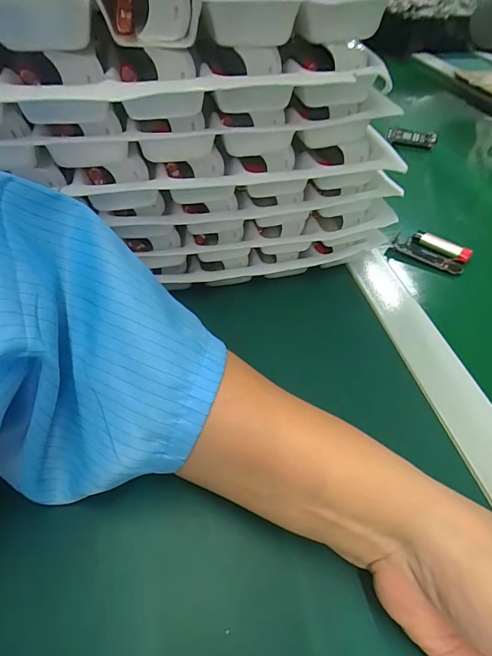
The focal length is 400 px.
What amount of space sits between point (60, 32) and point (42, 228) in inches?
3.49

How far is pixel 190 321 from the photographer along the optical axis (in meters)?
0.22

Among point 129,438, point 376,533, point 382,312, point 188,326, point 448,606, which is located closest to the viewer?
point 448,606

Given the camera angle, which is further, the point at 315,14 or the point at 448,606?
the point at 315,14

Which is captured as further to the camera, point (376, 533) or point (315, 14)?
point (315, 14)

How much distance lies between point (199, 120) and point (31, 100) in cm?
8.9

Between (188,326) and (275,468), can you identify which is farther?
(188,326)

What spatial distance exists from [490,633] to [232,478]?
0.11 meters

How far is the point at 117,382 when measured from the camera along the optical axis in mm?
186

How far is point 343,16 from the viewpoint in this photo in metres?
0.20

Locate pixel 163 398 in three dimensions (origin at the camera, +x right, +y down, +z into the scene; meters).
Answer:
(-0.038, 0.032, 0.182)

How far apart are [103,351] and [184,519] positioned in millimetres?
98

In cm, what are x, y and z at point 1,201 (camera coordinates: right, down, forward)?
(-10.6, -5.5, 17.3)

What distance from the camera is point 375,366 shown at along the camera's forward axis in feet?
1.26

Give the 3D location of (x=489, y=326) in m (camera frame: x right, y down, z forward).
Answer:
(0.543, -0.004, 0.890)

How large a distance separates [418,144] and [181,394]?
55.0 cm

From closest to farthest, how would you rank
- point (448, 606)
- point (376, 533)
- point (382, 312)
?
point (448, 606) → point (376, 533) → point (382, 312)

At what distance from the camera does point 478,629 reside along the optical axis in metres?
0.13

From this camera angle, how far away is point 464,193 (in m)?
0.80

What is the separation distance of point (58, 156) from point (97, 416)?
0.479 ft

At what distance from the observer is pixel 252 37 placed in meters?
0.20

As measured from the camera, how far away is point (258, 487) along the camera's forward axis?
7.17 inches

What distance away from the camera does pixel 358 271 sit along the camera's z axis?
35.7 cm
